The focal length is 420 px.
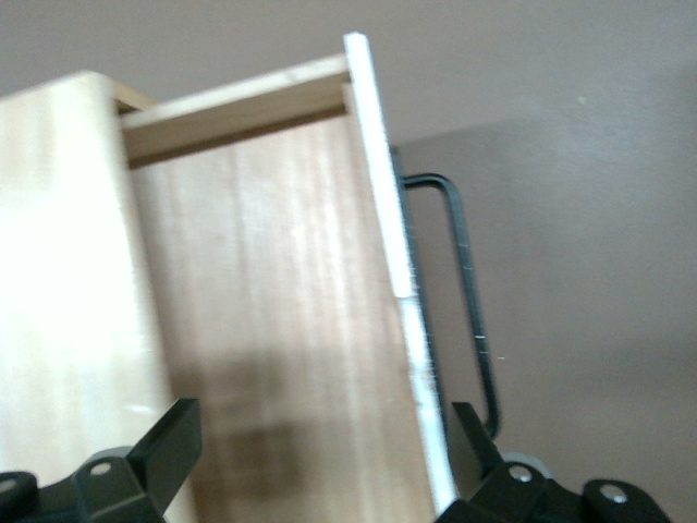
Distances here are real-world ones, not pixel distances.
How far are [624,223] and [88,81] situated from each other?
413 millimetres

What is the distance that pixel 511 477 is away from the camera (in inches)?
4.04

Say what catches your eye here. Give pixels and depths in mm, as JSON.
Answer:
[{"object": "drawer floor", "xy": [282, 305], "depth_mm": 261}]

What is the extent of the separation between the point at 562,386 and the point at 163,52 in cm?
52.7

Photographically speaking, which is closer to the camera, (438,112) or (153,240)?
(153,240)

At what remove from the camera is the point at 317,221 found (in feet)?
0.842

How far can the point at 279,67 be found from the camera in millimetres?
426

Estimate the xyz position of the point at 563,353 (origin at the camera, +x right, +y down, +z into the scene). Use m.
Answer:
(0.192, 0.079, 0.381)

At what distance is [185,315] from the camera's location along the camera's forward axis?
0.273 metres

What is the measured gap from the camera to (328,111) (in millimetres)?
254

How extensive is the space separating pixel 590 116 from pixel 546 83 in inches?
1.93

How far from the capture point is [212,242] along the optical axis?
269 mm

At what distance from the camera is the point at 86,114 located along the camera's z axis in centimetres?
22.8

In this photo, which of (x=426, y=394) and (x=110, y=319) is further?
(x=110, y=319)

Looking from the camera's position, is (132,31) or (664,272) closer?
(664,272)

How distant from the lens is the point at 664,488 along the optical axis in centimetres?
36.8

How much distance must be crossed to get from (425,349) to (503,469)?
0.097 m

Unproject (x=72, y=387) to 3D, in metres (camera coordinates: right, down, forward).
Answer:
(-0.157, 0.068, 0.235)
